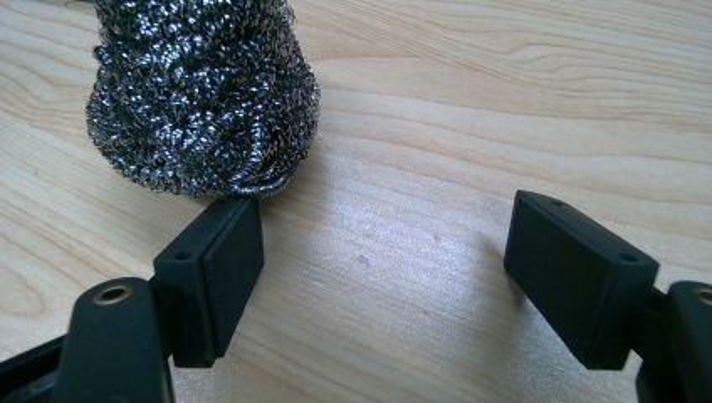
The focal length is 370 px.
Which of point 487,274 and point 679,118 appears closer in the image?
point 487,274

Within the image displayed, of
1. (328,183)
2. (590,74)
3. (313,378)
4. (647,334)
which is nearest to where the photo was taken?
(647,334)

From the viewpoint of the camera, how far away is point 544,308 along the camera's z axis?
0.258 ft

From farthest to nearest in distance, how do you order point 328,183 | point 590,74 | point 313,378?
point 590,74, point 328,183, point 313,378

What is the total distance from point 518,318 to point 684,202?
0.074m

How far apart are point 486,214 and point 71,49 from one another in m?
0.173

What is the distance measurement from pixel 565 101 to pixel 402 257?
0.092 meters

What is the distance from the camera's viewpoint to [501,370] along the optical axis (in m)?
0.095

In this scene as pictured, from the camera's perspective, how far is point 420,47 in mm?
152

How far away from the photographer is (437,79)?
14.3 cm

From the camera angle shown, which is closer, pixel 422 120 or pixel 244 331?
pixel 244 331

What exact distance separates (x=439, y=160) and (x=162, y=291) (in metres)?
0.093

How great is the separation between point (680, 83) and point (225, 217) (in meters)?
0.179

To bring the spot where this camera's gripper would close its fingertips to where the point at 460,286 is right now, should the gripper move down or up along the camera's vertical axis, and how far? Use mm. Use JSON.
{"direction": "down", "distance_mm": 18}

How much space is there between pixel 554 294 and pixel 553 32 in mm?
132

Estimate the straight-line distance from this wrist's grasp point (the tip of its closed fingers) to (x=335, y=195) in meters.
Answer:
0.019

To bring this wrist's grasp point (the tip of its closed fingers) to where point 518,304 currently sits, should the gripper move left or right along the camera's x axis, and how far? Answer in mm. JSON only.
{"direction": "right", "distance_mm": 37}

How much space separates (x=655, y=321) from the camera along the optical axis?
61mm

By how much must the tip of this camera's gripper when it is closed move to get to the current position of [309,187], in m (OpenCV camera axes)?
(-0.024, -0.011, 0.007)

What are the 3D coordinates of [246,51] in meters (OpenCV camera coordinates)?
(-0.023, -0.031, 0.076)

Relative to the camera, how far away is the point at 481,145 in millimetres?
129

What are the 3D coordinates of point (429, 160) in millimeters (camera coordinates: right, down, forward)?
(25, -14, 125)

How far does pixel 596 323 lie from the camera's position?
0.065 meters

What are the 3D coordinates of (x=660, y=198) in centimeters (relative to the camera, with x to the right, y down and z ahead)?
(10.1, -0.1, 12.0)

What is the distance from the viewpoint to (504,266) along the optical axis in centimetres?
10.8

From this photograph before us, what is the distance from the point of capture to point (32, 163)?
123 millimetres
